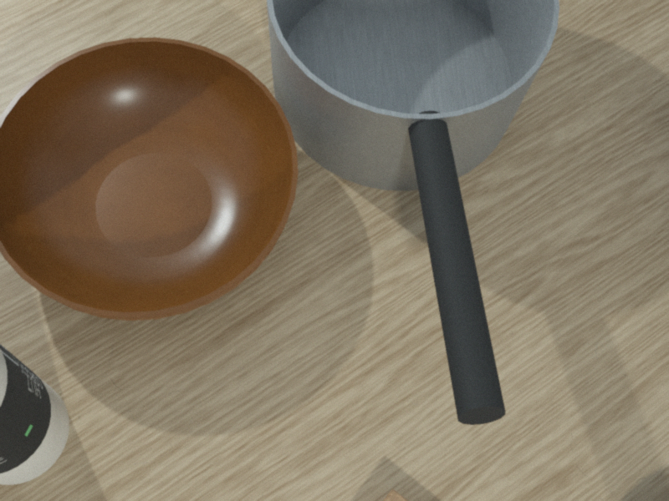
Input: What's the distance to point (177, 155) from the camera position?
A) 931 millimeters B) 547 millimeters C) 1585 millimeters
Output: B)
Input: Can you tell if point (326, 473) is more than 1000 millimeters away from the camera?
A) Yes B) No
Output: B)
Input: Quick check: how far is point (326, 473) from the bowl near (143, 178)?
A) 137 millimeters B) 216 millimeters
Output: B)
